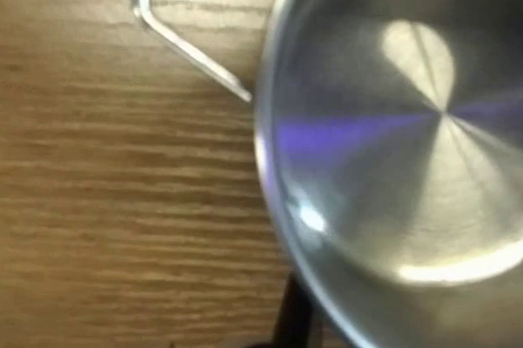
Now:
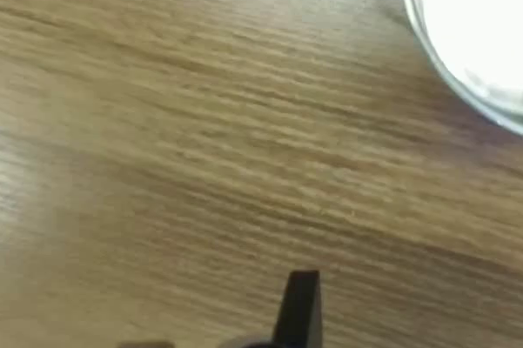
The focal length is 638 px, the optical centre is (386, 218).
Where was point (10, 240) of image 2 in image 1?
out of view
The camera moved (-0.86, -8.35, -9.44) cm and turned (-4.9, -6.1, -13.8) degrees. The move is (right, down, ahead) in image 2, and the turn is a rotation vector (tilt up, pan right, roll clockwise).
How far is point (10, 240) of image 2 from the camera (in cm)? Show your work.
Same point in image 1: out of view, so can't triangulate
Depth by eye ≈ 27.8 cm
